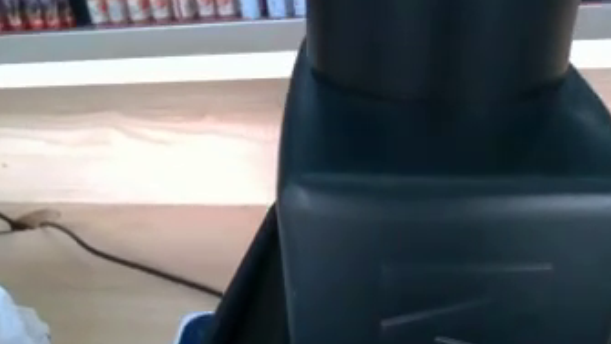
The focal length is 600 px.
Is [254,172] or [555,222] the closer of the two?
[555,222]

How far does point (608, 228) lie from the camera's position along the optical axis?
5.5 cm

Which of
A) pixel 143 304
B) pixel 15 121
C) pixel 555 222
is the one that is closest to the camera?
pixel 555 222

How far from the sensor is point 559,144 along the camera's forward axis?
0.060 meters

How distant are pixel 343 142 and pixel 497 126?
0.017 metres

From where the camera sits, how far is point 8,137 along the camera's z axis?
0.679 m

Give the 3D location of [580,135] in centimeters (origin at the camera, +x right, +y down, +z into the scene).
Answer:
(2.9, -0.4, 6.1)

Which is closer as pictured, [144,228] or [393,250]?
[393,250]

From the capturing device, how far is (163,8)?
2.182 meters

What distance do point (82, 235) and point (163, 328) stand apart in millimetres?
207

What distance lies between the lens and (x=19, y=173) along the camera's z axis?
2.295 ft

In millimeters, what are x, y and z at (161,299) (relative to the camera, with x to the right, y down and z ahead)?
(-112, 102, 477)

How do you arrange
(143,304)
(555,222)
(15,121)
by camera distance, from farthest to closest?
(15,121) → (143,304) → (555,222)

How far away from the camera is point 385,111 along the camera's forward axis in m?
0.066

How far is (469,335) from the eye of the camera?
62 mm

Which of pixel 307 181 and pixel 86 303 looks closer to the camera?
pixel 307 181

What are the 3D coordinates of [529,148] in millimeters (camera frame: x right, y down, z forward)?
(23, -2, 60)

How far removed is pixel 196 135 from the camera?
60.6 cm

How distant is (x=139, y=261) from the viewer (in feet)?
1.775

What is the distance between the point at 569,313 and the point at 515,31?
0.101 ft

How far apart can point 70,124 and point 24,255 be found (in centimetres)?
14.3

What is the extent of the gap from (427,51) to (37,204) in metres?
0.710
